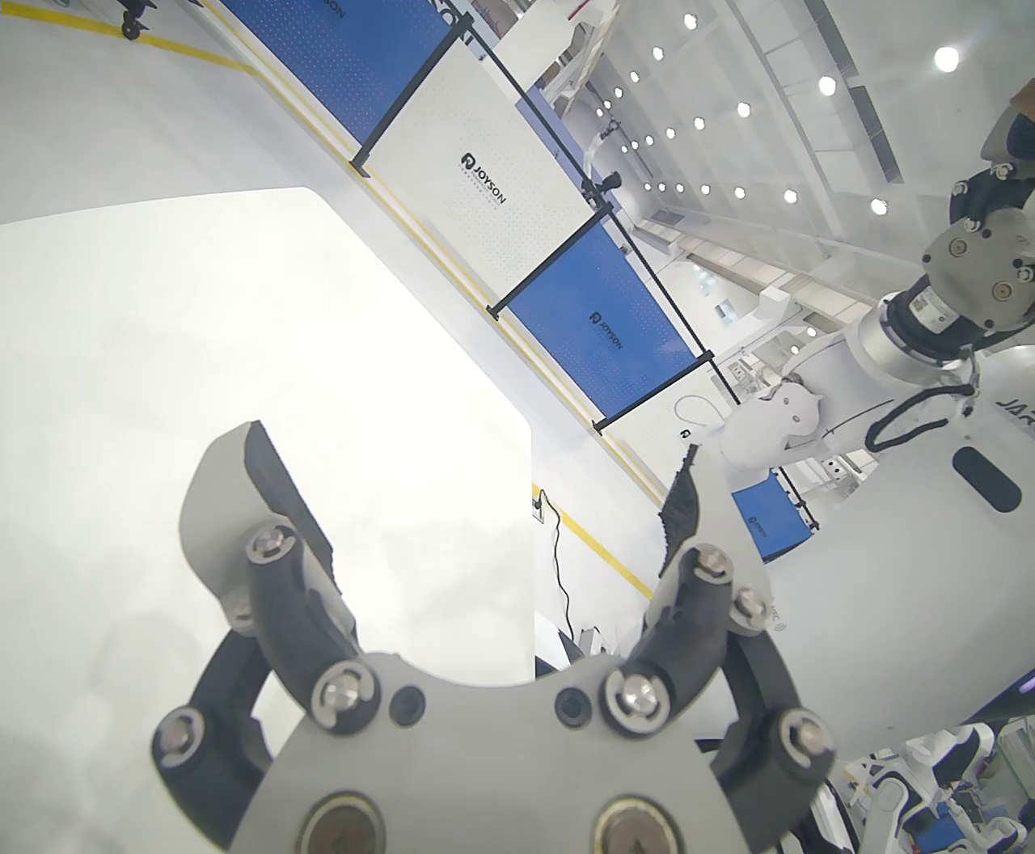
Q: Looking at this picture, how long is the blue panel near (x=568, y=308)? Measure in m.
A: 1.360 m
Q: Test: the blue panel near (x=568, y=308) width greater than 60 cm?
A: Yes
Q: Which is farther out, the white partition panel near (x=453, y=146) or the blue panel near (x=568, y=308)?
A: The blue panel
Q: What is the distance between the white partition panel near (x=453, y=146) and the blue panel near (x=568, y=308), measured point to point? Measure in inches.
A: 54.3 in
